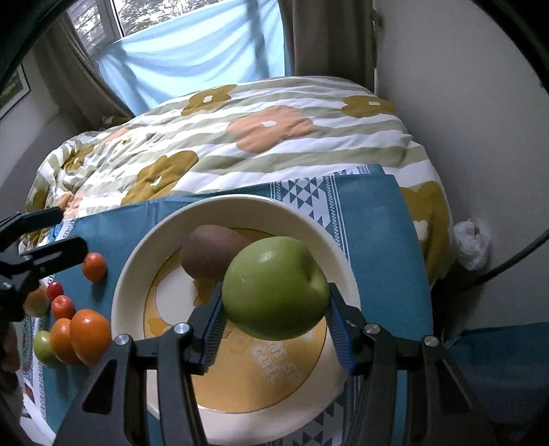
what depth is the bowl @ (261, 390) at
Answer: I'd say 121 mm.
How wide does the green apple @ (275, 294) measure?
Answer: Something like 50 mm.
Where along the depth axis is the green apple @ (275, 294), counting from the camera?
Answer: Depth: 83 mm.
